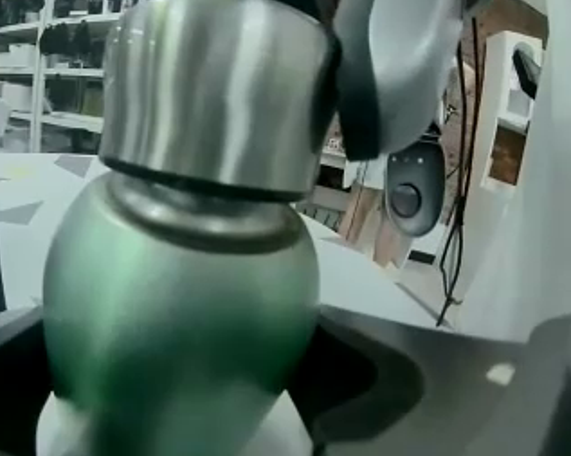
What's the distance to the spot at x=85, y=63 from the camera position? 150.2 cm
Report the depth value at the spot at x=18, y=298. 10.5 cm
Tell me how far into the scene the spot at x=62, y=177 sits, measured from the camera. 26.9 cm
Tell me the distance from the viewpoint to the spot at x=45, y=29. 120.2 cm
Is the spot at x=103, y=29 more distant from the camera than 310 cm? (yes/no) no
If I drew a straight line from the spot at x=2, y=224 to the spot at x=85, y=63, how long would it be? 230.8 cm
